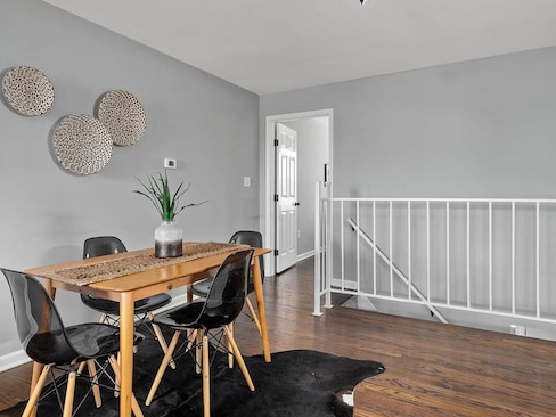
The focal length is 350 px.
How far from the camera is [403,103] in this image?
4.00 meters

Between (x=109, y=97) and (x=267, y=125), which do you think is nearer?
(x=109, y=97)

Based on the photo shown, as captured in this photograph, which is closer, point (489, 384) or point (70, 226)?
point (489, 384)

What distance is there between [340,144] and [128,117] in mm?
2500

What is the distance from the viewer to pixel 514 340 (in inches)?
111

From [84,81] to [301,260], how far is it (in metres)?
4.21

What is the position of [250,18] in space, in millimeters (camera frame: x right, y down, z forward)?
(-220, -1475, 2696)

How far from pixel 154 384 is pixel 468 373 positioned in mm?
1949

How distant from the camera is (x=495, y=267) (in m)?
3.61

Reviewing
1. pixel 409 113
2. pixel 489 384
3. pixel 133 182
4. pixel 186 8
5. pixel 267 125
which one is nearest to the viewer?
pixel 489 384

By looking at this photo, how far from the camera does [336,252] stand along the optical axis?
4415 millimetres

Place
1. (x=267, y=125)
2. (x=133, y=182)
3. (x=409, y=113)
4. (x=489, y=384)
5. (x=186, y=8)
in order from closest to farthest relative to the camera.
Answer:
(x=489, y=384) → (x=186, y=8) → (x=133, y=182) → (x=409, y=113) → (x=267, y=125)

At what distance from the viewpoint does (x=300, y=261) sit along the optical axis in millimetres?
5906

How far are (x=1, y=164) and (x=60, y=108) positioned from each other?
1.92ft

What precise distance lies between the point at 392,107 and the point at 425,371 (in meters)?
2.87

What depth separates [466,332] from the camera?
9.80 feet

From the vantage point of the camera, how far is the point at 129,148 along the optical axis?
3.05m

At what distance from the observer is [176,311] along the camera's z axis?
78.5 inches

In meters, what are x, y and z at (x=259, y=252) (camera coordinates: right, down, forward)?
(-0.13, 0.30, 2.39)

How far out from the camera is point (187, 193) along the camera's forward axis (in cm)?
370

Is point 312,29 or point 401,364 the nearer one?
point 401,364

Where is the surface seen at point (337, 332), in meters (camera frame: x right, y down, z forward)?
(0.50, 1.04, 2.96)

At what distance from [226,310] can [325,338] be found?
51.3 inches
